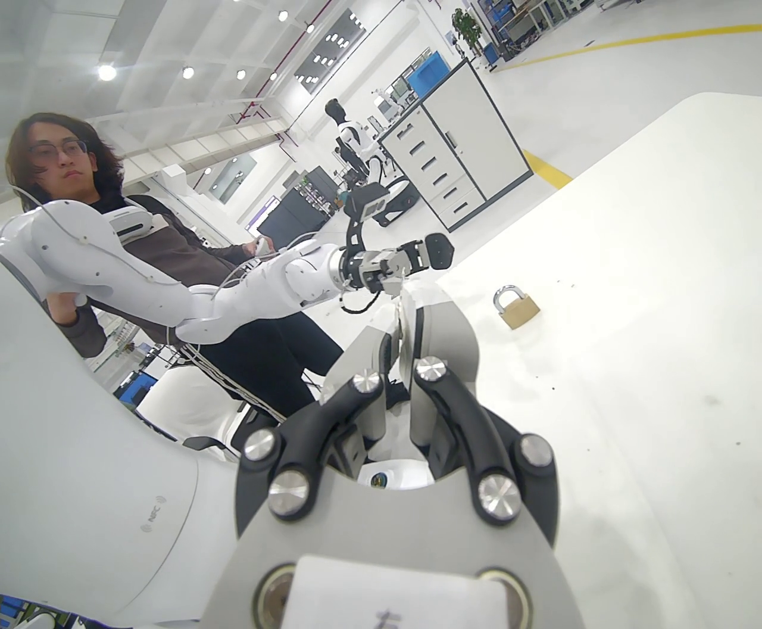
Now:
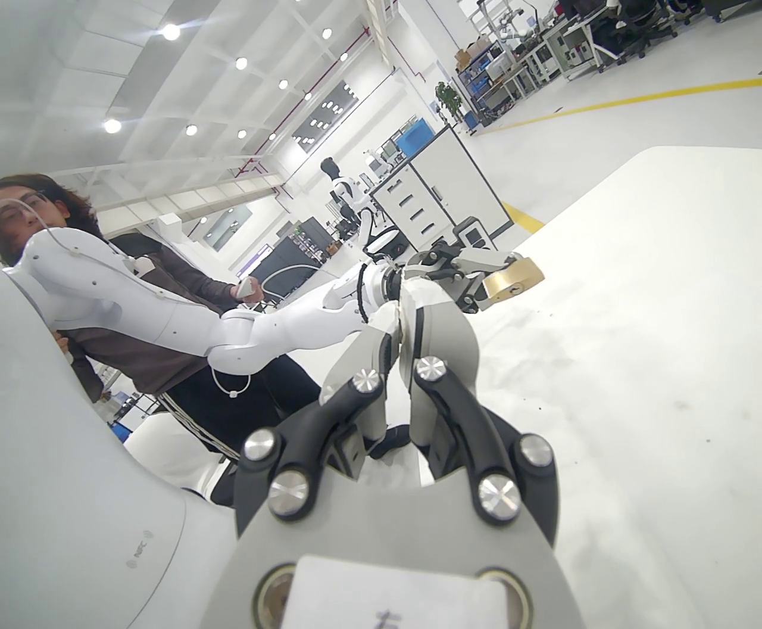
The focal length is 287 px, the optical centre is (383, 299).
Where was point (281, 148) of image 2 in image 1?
[283, 88]
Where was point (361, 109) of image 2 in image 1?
[369, 41]
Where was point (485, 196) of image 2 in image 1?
[504, 142]
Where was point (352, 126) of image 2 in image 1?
[359, 62]
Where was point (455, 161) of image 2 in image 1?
[473, 102]
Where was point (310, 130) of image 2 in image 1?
[313, 67]
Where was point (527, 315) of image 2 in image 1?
[546, 285]
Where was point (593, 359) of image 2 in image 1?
[615, 339]
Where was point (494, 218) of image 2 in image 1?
[512, 169]
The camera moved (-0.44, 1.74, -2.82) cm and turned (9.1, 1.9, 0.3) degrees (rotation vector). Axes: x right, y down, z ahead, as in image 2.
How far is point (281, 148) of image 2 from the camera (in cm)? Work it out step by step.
Same point in image 1: (283, 88)
Lens distortion: too large to triangulate
Depth: about 589.0 cm
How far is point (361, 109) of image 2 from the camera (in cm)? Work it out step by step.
Same point in image 1: (369, 41)
Lens distortion: too large to triangulate
Depth: about 575.9 cm
